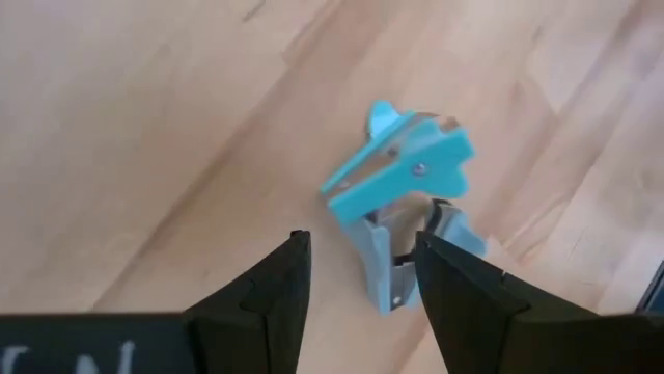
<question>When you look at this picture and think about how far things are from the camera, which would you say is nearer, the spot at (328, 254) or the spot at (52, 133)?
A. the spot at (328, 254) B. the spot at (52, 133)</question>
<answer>B.</answer>
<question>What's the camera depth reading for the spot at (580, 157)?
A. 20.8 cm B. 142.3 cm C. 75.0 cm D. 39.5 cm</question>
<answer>A.</answer>
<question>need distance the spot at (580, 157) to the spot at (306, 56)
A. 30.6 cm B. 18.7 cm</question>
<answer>B.</answer>
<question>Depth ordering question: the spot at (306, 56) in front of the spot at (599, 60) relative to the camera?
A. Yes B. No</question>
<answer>A.</answer>
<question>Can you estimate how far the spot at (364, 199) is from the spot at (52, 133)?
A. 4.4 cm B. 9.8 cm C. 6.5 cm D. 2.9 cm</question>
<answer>B.</answer>
